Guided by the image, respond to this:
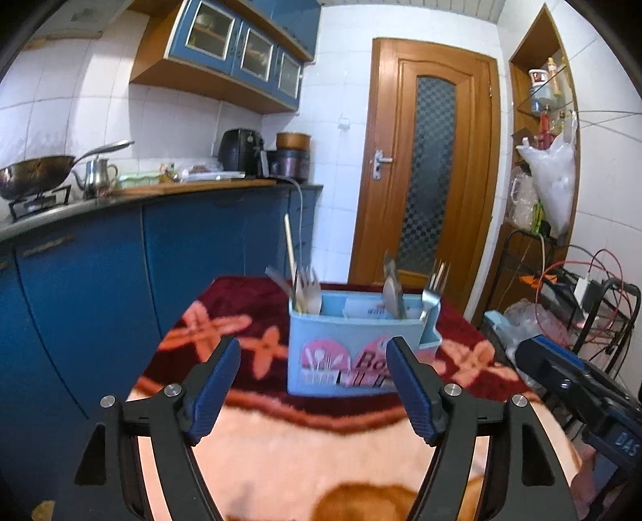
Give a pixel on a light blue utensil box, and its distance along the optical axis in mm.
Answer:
(353, 345), 251 mm

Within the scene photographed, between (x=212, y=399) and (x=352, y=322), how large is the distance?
7.09 inches

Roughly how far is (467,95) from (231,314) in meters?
1.70

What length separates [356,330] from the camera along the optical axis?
0.801 ft

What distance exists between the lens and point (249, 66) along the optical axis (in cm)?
89.1

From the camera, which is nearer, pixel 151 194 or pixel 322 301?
pixel 322 301

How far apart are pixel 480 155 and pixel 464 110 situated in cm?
30.0

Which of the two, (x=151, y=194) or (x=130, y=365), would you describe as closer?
(x=151, y=194)

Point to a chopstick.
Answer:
(290, 249)

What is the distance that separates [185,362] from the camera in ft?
0.96

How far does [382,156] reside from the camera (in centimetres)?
130.8

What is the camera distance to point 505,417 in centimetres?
5.4

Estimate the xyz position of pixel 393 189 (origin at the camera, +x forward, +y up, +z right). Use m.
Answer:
(1.364, 0.503, 0.461)

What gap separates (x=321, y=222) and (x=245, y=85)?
102.7 cm

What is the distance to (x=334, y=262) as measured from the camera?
5.713 feet

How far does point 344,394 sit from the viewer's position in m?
0.28

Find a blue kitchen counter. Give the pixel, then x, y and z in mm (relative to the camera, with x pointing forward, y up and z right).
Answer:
(120,249), at (490, 65, -500)

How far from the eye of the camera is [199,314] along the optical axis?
0.40 metres

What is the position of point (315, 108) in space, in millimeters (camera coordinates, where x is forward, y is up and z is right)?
(1415, 1135, -1)

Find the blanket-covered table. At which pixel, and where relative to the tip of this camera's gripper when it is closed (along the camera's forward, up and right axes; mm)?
(281, 461), offset (57, -146, -33)

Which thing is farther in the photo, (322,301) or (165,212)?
(165,212)

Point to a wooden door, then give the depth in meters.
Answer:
(429, 180), 1.293 meters
